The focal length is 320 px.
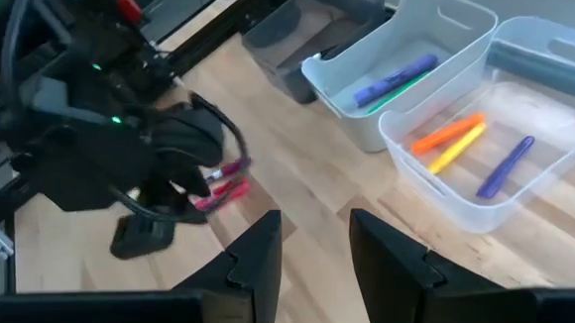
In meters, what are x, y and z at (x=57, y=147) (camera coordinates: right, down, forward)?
(-0.127, -0.008, 0.176)

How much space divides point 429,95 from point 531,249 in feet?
0.588

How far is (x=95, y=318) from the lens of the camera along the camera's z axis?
36mm

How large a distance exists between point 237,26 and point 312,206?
46.7 centimetres

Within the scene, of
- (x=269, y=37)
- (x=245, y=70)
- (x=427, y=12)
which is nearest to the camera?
(x=427, y=12)

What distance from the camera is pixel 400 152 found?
307 millimetres

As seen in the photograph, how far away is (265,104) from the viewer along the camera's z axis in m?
0.527

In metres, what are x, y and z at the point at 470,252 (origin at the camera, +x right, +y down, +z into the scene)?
(0.175, 0.087, 0.302)

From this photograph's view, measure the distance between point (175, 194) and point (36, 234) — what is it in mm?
441

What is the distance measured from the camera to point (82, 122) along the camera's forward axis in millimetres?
177

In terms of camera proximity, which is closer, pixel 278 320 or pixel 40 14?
pixel 40 14

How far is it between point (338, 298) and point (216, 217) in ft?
0.649

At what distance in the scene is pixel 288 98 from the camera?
513 mm

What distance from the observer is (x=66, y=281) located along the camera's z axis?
0.476 metres

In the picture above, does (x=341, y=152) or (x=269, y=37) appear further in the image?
(x=269, y=37)

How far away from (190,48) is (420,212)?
22.83 inches

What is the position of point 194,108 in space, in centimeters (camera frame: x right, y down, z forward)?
(-8.8, -5.0, 30.5)

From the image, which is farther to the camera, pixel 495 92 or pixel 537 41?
pixel 495 92

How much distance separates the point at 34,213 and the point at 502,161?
761 millimetres

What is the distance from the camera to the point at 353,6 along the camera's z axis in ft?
1.781

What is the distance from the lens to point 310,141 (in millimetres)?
449

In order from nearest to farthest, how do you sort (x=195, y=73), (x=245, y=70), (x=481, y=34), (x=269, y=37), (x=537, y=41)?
(x=537, y=41) < (x=481, y=34) < (x=269, y=37) < (x=245, y=70) < (x=195, y=73)

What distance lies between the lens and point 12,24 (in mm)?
187
